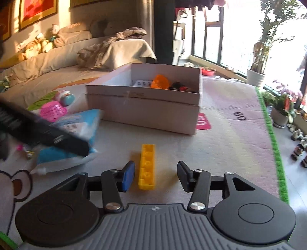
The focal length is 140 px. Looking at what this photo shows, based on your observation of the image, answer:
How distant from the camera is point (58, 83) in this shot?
86.4 cm

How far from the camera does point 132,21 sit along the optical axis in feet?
4.109

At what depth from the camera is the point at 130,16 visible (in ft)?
3.986

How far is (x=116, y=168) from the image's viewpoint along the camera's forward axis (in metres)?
0.167

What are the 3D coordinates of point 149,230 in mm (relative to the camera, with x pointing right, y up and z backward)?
(-2, -36, -43)

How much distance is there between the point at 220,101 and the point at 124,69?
0.255 metres

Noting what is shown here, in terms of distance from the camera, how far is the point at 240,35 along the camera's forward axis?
1.865 meters

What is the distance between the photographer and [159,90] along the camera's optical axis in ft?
0.626

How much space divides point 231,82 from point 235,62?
8.432 ft

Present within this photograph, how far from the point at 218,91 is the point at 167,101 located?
232 millimetres

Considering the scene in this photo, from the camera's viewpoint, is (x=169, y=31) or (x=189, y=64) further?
(x=189, y=64)

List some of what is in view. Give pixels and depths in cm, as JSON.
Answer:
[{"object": "yellow brick", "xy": [147, 167], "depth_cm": 15.0}, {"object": "mat", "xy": [230, 138], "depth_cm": 20.9}]

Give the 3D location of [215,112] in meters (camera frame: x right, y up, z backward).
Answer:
(0.124, 0.035, -0.275)

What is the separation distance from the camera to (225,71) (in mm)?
2386

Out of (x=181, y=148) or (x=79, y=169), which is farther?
(x=181, y=148)

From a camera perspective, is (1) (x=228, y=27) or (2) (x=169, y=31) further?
(1) (x=228, y=27)

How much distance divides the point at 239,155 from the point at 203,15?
10.852 feet

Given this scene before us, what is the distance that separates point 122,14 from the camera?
120.4cm
